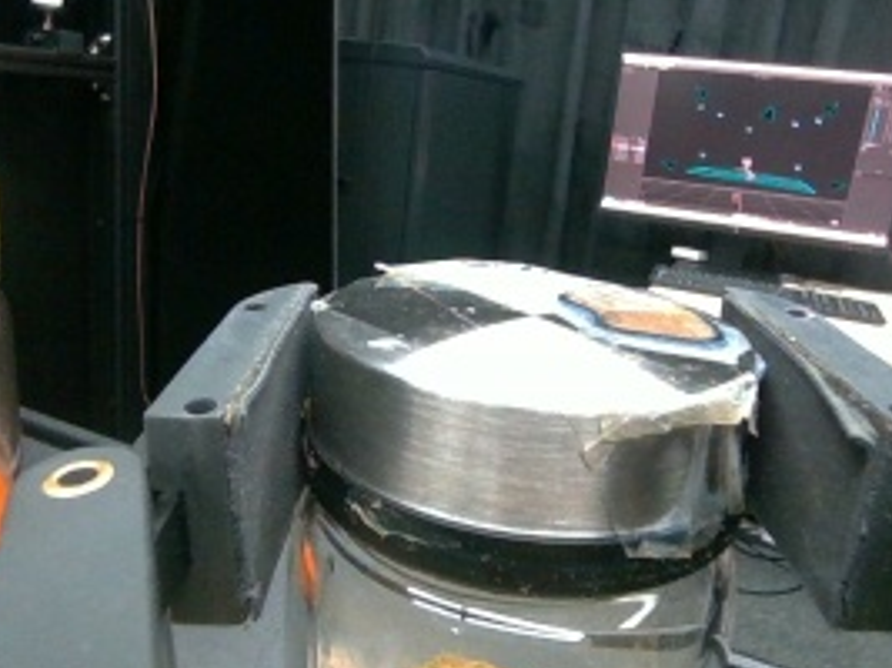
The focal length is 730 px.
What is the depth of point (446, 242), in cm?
186.3
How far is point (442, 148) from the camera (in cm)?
173.3
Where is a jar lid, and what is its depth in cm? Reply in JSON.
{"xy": [529, 392], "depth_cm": 7.3}
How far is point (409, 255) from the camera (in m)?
1.67
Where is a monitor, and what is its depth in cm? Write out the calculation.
Pixel: (763, 148)
Edge pixels: (753, 230), (773, 65)
Span in the image = √((773 − 753)² + (230 − 65)²) = 166 px
True span ≈ 39.9 cm
Distance from the camera = focal length × true span ÷ span in the image = 730 × 39.9 ÷ 166 = 175.5 cm
